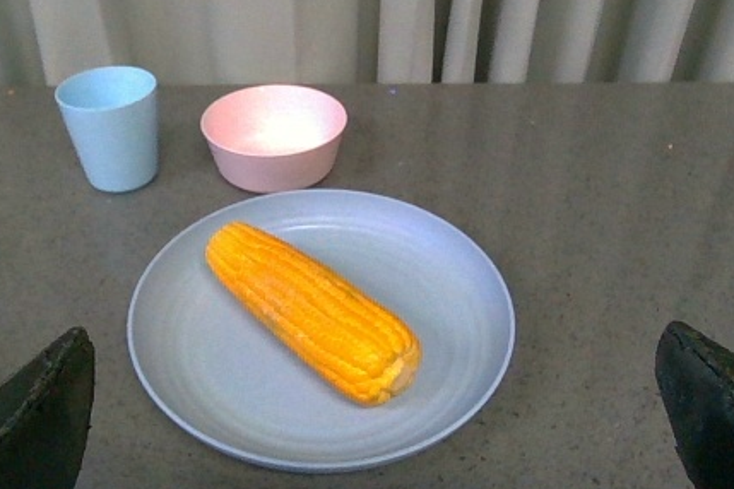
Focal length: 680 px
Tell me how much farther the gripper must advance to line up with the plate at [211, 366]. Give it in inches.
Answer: 8 inches
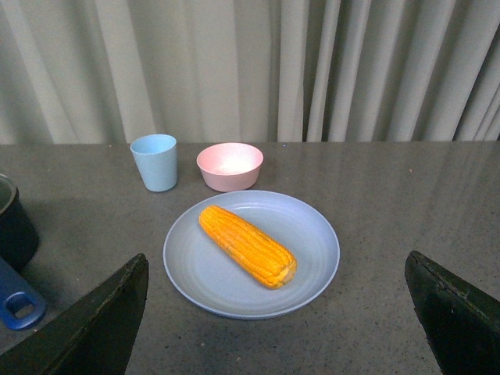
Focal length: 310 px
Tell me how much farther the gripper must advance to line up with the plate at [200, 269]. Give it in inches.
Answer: 8 inches
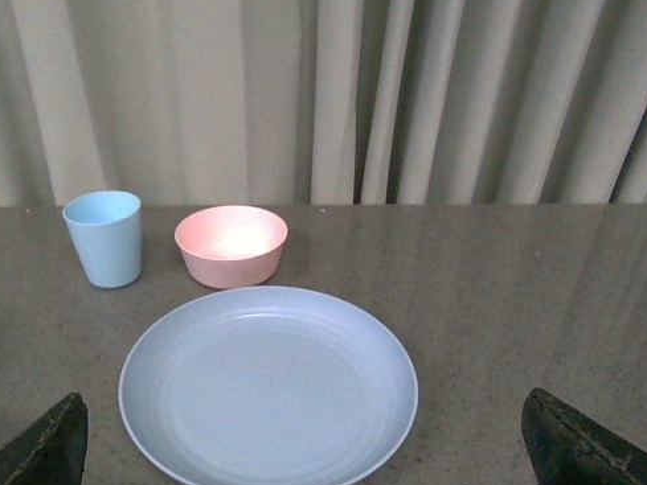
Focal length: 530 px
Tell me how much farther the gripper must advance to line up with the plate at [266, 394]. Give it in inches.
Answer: 9 inches
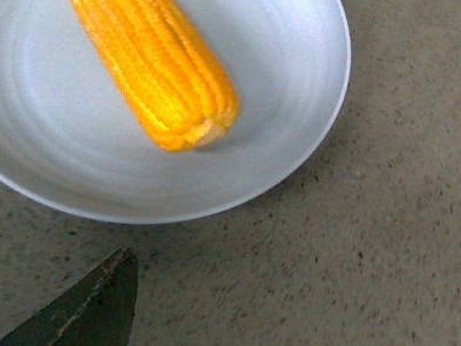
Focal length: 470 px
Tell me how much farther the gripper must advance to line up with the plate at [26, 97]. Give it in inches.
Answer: 6 inches
